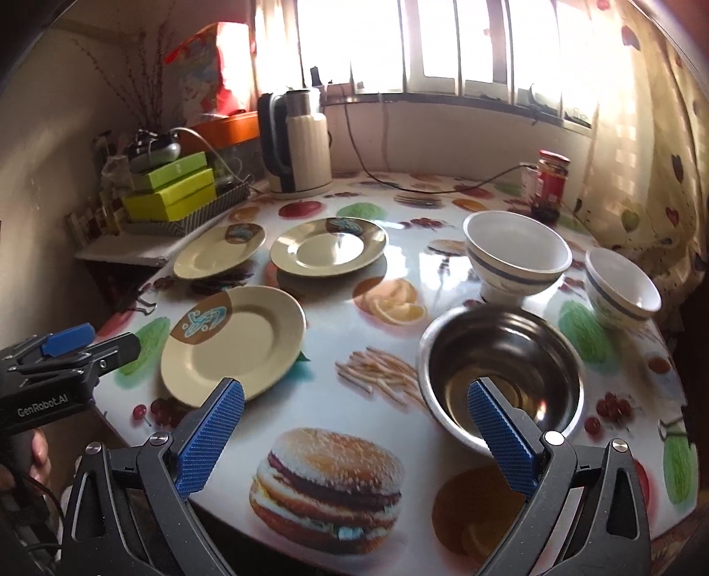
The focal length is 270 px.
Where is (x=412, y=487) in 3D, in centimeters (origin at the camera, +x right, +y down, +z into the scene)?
(3.6, 11.4, 13.6)

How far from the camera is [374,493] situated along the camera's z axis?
0.135m

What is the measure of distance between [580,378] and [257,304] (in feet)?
0.964

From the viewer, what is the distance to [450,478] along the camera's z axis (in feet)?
0.448

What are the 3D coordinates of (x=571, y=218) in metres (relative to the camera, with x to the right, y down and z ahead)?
(0.481, -0.182, 0.439)

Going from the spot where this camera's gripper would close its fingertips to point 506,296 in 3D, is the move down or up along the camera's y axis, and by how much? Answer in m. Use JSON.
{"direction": "up", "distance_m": 0.041}

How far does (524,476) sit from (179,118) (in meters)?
0.960

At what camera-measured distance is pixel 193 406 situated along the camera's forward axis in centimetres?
17.3

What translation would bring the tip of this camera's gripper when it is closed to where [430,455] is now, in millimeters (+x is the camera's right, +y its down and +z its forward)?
(48, 64, 22)

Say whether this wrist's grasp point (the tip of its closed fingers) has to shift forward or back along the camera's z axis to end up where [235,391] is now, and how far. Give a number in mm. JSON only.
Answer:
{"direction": "back", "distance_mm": 31}

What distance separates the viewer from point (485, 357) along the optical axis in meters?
0.194

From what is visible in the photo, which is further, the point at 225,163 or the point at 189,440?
the point at 225,163

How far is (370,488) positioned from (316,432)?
0.055 meters

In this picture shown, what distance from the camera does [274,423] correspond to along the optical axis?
17.6cm

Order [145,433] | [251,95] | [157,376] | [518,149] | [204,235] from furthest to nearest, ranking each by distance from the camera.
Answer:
1. [251,95]
2. [518,149]
3. [204,235]
4. [157,376]
5. [145,433]

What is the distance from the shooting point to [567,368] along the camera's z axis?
0.150 meters

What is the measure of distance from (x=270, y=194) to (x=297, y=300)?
394 mm

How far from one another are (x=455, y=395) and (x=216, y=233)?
41.4cm

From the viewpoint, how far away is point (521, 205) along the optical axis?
0.480m

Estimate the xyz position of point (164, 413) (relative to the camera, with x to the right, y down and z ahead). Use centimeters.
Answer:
(-16.2, 9.6, 17.8)

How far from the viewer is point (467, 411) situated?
170 millimetres

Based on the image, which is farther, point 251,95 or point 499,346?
point 251,95

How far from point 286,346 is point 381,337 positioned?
0.081m

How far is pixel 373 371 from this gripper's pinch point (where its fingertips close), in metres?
0.083

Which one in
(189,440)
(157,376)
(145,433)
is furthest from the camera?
(157,376)

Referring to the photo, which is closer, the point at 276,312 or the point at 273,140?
the point at 276,312

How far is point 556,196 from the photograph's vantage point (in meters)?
0.379
